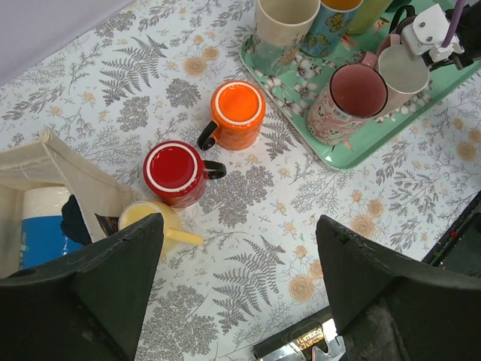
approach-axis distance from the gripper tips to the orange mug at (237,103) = 11 in
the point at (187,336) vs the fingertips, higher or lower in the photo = lower
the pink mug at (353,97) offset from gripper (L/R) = right 6 in
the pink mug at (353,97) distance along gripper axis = 11 in
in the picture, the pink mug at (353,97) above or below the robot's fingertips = above
